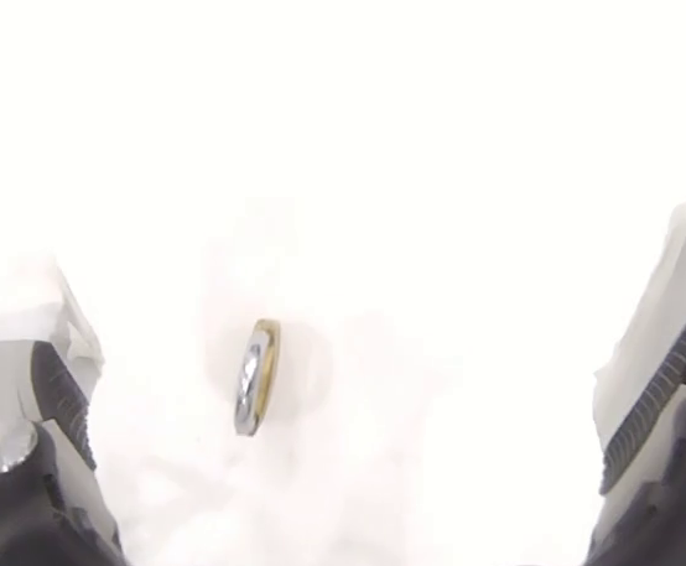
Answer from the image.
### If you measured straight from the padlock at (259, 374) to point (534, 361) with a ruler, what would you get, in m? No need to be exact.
0.13m

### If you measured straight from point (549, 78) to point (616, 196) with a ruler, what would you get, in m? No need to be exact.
0.07m

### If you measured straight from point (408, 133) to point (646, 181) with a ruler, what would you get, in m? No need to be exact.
0.12m

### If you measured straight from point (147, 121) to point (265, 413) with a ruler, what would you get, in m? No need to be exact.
0.14m

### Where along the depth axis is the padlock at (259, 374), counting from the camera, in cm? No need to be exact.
26cm

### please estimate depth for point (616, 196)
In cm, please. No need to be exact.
28cm

